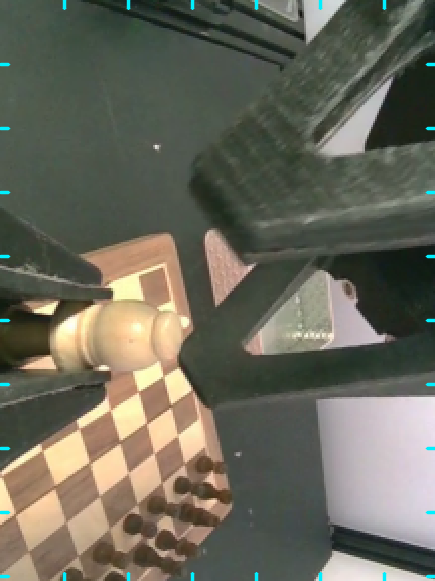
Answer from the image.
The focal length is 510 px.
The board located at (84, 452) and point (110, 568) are 9.9 centimeters apart.
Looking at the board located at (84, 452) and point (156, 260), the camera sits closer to the board located at (84, 452).
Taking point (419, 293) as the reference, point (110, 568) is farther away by 25.0 centimeters.
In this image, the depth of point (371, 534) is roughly 78.4 centimeters.
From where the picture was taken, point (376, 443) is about 75.0 centimeters away.
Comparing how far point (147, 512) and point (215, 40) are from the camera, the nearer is point (147, 512).
